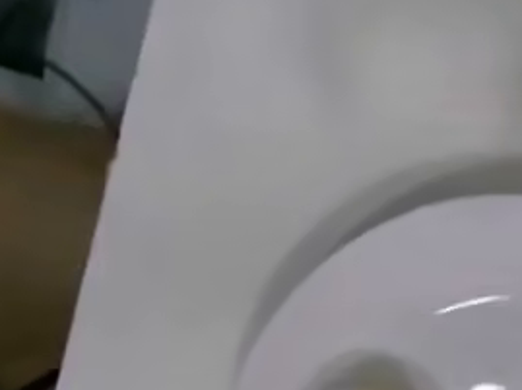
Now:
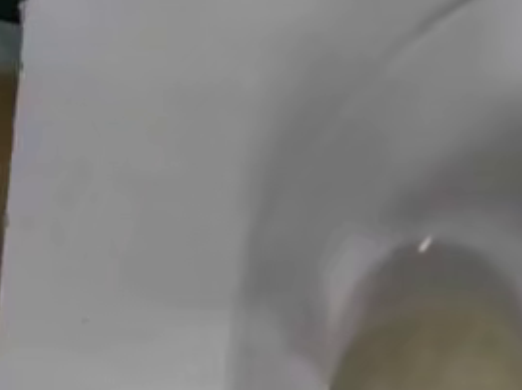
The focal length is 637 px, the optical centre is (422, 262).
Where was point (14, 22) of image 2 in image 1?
[30, 73]
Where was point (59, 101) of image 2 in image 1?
[124, 223]
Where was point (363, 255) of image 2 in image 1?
[320, 348]
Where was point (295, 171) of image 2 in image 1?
[280, 286]
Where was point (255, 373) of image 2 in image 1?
out of view
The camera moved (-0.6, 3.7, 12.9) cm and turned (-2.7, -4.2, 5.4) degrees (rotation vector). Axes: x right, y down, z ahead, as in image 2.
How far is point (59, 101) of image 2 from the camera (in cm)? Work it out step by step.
In image 1: (124, 223)
Lens distortion: small
Without the rotation = (124, 223) rotated by (2.7, 4.2, -5.4) degrees = (175, 220)
Disparity in y = 220 - 101 = 119 px
Pixels from centre = 220 - 262 = -42 px
Depth = (focal length * move down - pixels from centre * move ahead) / disparity = (637 * 3.7 - (-42) * 12.9) / 119 = (2356.9 - (-541.8)) / 119 = 2898.7 / 119 = 24.4 cm
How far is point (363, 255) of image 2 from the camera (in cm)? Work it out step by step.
In image 1: (320, 348)
Lens distortion: small
Without the rotation = (320, 348) rotated by (2.7, 4.2, -5.4) degrees = (375, 324)
Disparity in y = 324 - 255 = 69 px
Pixels from centre = 324 - 262 = 62 px
Depth = (focal length * move down - pixels from centre * move ahead) / disparity = (637 * 3.7 - 62 * 12.9) / 69 = (2356.9 - 799.8) / 69 = 1557.1 / 69 = 22.6 cm
